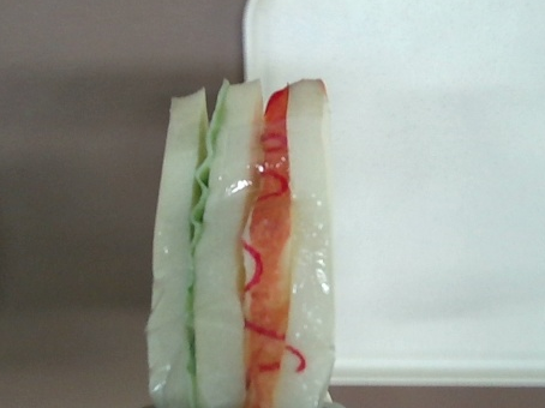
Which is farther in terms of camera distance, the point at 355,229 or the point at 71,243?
the point at 71,243

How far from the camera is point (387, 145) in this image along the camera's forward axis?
274mm

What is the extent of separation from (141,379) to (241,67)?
241 millimetres

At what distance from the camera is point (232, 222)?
121 mm

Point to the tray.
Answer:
(499,168)

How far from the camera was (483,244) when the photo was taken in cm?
29.2

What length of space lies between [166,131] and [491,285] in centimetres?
23.3

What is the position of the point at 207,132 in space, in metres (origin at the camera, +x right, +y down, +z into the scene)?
(-0.019, -0.021, 0.143)

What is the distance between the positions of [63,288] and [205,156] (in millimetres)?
238

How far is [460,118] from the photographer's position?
0.872 feet

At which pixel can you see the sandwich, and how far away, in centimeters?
[241,300], 11.2 centimeters

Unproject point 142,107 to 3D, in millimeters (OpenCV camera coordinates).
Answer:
(-75, -56, 280)

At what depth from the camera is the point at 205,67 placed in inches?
10.60

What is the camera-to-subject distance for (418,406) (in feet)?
1.136

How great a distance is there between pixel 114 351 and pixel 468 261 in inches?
10.19

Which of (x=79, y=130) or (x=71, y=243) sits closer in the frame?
(x=79, y=130)

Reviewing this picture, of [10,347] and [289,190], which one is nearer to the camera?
[289,190]

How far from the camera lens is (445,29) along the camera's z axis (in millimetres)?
250

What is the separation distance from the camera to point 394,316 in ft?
1.031
